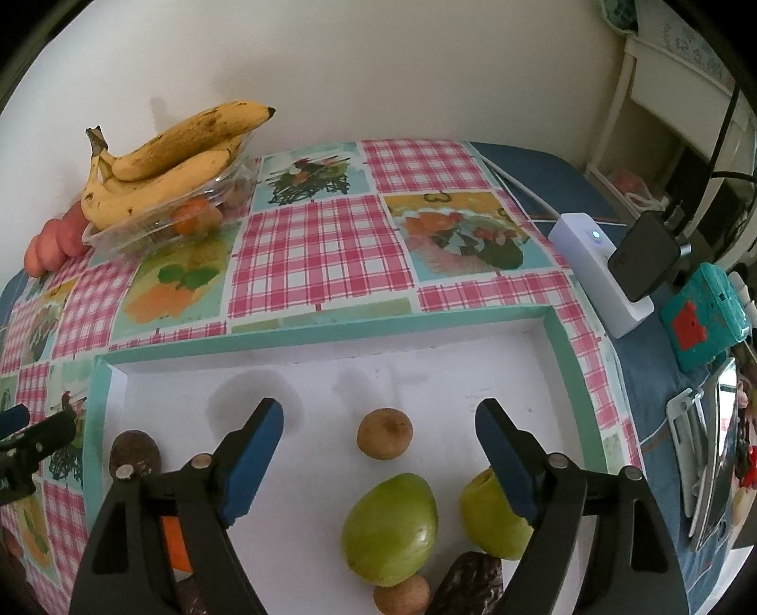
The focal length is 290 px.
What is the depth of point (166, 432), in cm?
13.5
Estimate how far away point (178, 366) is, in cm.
15.0
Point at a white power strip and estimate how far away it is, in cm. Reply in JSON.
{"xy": [596, 269], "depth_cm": 18.2}
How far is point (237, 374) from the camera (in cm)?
15.5
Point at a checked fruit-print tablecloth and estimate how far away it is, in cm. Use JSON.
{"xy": [321, 246], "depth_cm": 20.5}
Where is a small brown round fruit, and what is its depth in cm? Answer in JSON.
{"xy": [384, 433], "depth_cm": 12.3}
